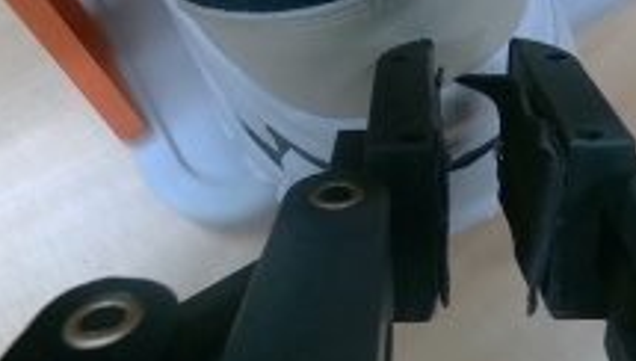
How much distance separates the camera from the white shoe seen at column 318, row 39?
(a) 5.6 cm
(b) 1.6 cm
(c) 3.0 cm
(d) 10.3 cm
(d) 10.3 cm
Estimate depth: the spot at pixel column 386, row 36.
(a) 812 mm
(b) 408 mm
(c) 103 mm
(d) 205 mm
(c) 103 mm
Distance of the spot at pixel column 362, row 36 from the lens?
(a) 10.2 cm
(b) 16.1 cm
(a) 10.2 cm
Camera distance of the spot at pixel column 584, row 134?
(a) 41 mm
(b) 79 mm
(b) 79 mm
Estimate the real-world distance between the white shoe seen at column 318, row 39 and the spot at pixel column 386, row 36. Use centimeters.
1.1 cm
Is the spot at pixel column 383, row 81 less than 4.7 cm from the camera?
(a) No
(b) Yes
(a) No
